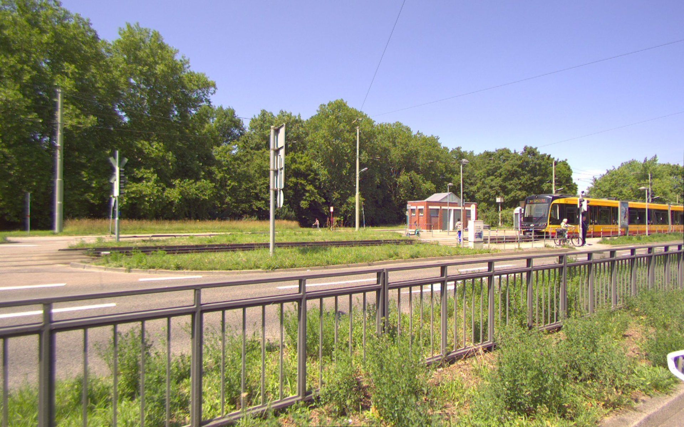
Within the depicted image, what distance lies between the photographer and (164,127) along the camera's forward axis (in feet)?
140

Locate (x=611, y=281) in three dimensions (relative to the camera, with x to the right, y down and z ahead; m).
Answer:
(4.49, 1.06, 5.89)

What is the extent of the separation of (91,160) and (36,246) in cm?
2248

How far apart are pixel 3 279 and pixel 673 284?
1408 centimetres

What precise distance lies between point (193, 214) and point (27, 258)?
32115 mm

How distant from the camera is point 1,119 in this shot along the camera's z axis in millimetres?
27482

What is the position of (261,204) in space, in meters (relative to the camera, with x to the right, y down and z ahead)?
(-12.04, -1.59, 50.89)

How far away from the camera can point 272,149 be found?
12.4m

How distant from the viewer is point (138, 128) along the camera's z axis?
130 feet

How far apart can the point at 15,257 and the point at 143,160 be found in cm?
3108

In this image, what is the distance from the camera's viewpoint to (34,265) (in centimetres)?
983

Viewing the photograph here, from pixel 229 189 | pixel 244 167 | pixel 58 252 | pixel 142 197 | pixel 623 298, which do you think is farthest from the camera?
pixel 229 189

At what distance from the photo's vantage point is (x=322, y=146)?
5904cm

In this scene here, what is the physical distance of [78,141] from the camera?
3342 centimetres

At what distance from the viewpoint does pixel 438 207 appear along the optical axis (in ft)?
130

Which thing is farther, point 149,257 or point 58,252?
point 58,252

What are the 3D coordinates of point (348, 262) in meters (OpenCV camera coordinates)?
(0.15, 1.59, 12.42)

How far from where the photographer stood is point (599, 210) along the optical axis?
31.3 m

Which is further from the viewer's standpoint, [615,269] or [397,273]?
[397,273]

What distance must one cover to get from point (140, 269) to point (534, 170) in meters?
71.2

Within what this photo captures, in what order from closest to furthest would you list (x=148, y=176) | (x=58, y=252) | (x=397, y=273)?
(x=397, y=273) → (x=58, y=252) → (x=148, y=176)

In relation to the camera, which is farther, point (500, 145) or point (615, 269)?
point (500, 145)

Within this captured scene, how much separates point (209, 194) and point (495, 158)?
5494 cm
